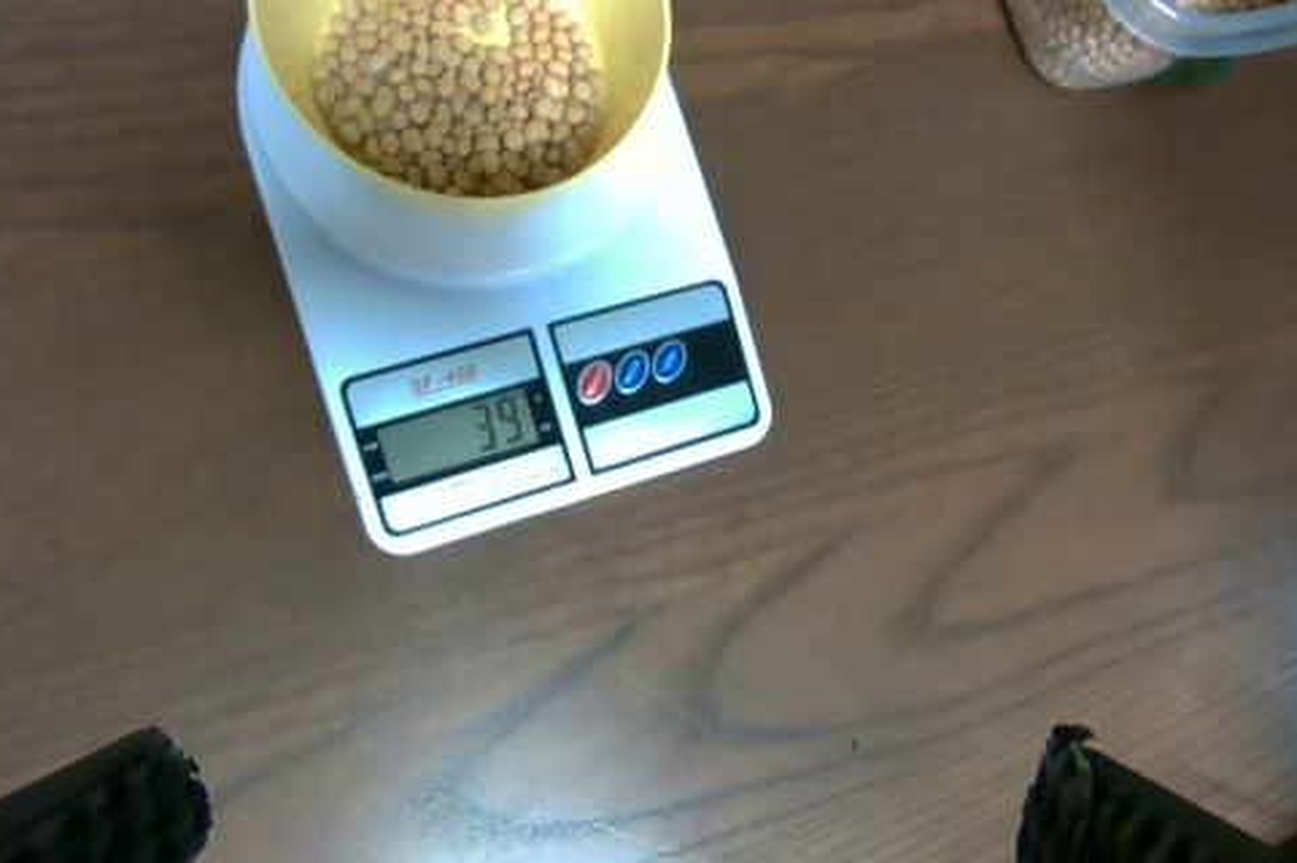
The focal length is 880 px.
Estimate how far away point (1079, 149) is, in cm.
38.6
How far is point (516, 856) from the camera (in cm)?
30.9
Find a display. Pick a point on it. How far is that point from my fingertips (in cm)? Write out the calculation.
Where the fingertips would meet: pixel (612, 796), depth ≈ 9.5 cm
Display: pixel (481, 430), depth ≈ 30.3 cm
Ahead = object depth - fingertip depth = 30.3 - 9.5 = 20.8 cm
Right of the fingertips ≈ -4.8 cm
Down from the fingertips ≈ -5.3 cm
Total distance = sqrt(ahead^2 + right^2 + down^2) = sqrt(20.8^2 + (-4.8)^2 + (-5.3)^2) = 22.0 cm
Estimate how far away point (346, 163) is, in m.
0.237
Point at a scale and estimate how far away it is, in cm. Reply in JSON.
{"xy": [535, 392], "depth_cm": 30.7}
